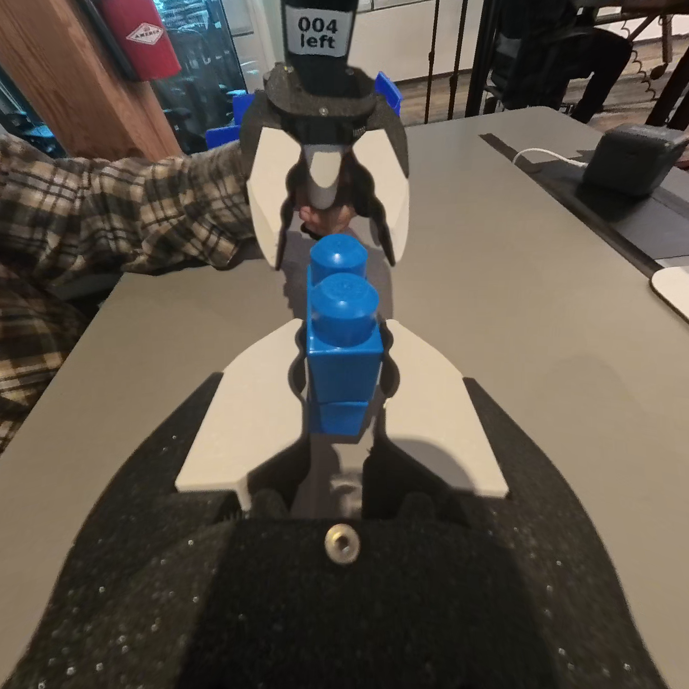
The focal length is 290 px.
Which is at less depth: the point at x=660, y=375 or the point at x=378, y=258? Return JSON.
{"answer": "point at x=660, y=375"}
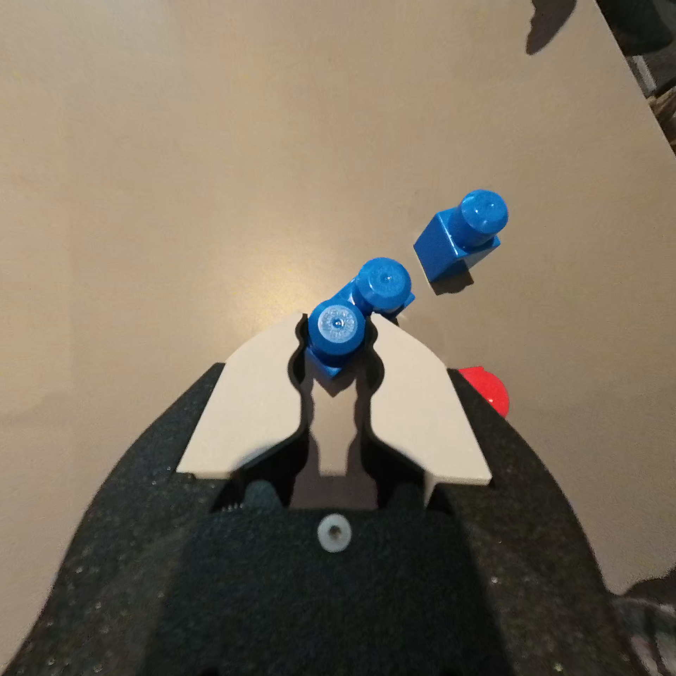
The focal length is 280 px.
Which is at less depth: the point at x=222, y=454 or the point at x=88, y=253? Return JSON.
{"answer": "point at x=222, y=454"}
